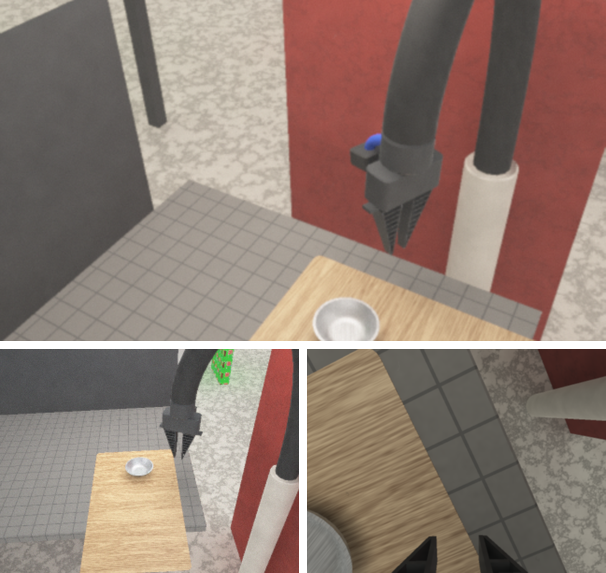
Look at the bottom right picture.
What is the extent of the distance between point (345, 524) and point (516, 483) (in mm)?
129

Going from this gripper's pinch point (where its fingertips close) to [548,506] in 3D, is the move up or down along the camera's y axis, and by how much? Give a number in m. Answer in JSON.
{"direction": "down", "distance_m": 0.158}

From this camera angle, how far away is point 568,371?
0.793m

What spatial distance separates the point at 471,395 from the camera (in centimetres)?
16.5

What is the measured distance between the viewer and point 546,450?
1.024 metres

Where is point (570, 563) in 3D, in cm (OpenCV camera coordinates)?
(51.7, 46.6, 112.0)

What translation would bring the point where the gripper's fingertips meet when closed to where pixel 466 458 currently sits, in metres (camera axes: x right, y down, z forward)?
(0.007, -0.042, 0.057)

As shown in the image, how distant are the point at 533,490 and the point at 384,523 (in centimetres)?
96.0

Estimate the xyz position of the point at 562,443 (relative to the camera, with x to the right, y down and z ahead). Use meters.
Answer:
(0.436, -0.073, 1.017)

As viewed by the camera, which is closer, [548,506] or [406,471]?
[406,471]

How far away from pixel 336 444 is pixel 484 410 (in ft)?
0.341

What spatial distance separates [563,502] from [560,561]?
963 millimetres

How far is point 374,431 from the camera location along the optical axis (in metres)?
0.169

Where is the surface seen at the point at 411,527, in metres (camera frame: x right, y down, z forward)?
(-0.033, 0.049, 0.182)

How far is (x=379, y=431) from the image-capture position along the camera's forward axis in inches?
6.66

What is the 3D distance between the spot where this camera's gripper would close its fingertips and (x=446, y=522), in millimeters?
66

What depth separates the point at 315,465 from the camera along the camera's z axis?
17.5 cm

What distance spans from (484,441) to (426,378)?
0.056 meters

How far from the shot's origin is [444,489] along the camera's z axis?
176mm

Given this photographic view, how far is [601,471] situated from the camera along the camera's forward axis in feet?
3.397

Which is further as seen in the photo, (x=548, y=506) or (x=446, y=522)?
(x=548, y=506)

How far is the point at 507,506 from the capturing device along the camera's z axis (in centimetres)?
17.9

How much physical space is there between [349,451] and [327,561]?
8.5 cm
